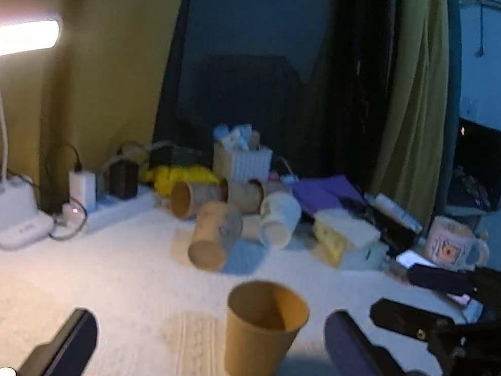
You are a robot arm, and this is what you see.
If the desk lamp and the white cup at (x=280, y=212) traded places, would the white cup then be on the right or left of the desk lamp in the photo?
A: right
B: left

B

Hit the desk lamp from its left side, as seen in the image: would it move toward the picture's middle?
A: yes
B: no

A

